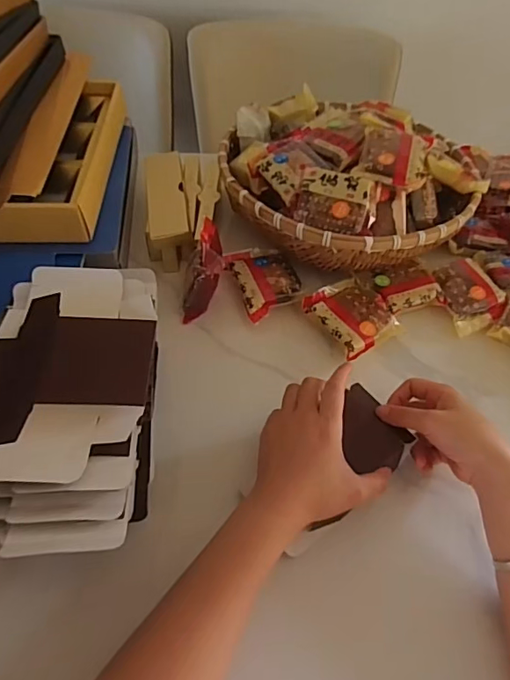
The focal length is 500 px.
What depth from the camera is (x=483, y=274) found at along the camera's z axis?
0.63 meters

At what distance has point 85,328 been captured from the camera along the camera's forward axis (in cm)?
46.8

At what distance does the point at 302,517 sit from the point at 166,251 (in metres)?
0.38

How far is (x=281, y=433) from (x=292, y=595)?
140 millimetres

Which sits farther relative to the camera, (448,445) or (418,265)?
(418,265)

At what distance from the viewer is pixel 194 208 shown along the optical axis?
673mm

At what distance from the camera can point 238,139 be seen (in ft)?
2.27

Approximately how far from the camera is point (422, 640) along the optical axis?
436mm

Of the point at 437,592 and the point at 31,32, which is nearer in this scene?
the point at 437,592

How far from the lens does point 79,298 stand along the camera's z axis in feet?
1.54

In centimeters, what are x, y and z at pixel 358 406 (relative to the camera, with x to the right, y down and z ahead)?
(10.6, 6.6, 50.1)

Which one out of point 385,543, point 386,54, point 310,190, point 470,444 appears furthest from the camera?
point 386,54

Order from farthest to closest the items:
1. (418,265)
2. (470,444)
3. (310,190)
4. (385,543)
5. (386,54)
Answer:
(386,54), (418,265), (310,190), (385,543), (470,444)

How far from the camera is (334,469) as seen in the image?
42.4cm

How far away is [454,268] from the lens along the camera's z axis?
2.075 ft

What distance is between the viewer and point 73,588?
1.607 feet

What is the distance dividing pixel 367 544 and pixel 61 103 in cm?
67.5

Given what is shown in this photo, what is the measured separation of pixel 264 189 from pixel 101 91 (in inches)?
11.96

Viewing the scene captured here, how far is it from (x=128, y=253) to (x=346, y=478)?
1.403 ft

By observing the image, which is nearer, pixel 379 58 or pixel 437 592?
pixel 437 592

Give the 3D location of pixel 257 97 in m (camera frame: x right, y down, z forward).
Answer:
(0.007, -0.498, 0.995)

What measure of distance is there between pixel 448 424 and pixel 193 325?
0.32 metres

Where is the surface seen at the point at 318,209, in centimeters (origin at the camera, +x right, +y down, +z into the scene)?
(7.8, -15.8, 58.6)
